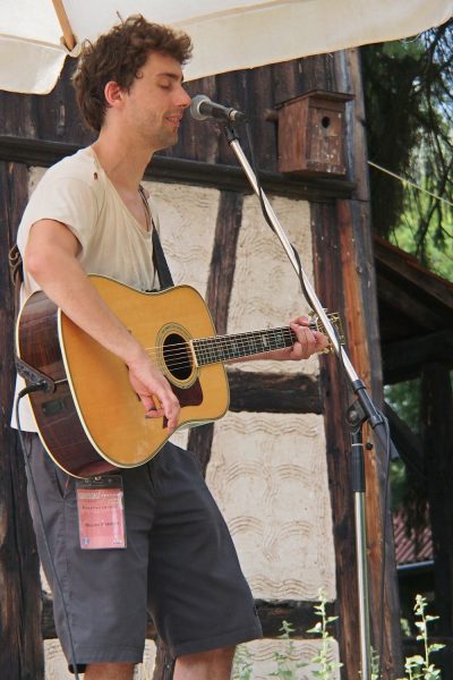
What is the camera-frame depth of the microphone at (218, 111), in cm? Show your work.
Opposite edges: (189, 110), (242, 113)
True size parallel to the image plane ≈ 14.6 cm
Apparent size = √((242 − 189)² + (113 − 110)²) = 53 px
Focal length ≈ 2020 px
Depth = focal length × true size / apparent size = 2020 × 14.6 / 53 = 556.5 cm
